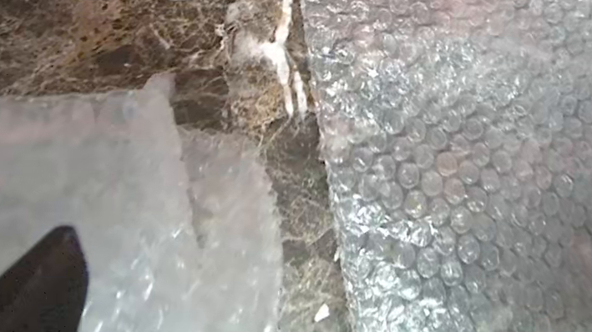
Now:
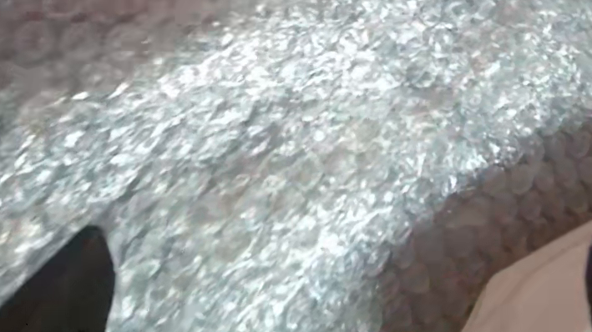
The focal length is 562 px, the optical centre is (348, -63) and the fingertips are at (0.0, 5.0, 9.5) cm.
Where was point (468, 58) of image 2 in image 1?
out of view
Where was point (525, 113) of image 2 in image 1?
out of view
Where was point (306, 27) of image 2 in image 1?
[513, 70]
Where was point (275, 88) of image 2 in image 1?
[490, 102]
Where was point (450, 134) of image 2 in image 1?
[586, 175]
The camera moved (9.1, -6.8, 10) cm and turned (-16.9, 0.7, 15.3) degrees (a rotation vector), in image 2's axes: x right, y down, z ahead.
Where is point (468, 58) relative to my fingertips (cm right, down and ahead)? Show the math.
Same point in image 1: out of view, so can't triangulate
Depth by eye: about 19.1 cm
Right of the camera: about 4.1 cm
Down from the camera: about 3.9 cm
Offset = (right, down, depth) - fingertips = (4.1, 3.9, 19.1) - (0.0, 5.0, 9.5) = (4.1, -1.1, 9.6) cm
If I closed now, would that point be between the fingertips? no
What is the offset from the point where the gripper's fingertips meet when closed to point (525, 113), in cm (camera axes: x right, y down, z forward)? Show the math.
Same point in image 1: out of view, so can't triangulate
Depth by eye: about 19.8 cm
Right of the camera: about 6.3 cm
Down from the camera: about 5.8 cm
Offset = (right, down, depth) - fingertips = (6.3, 5.8, 19.8) - (0.0, 5.0, 9.5) = (6.3, 0.8, 10.3) cm
If I closed now, would that point be between the fingertips? no
